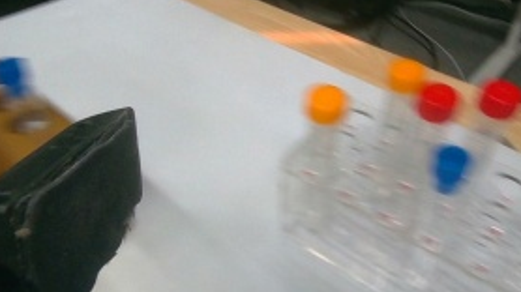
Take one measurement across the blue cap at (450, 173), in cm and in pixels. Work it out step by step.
Real size ≈ 2.1 cm
Opposite edges: (448, 194), (453, 147)
Size in pixels = √((453 − 448)² + (194 − 147)²) = 47 px
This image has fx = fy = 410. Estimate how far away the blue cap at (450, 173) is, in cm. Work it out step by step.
Distance = focal length × real size ÷ size in pixels = 410 × 2.1 ÷ 47 = 18.3 cm
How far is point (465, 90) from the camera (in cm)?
44.4
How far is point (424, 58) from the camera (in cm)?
161.2
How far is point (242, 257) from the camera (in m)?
0.267
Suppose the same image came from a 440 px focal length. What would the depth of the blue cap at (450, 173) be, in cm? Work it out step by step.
Distance = focal length × real size ÷ size in pixels = 440 × 2.1 ÷ 47 = 19.7 cm
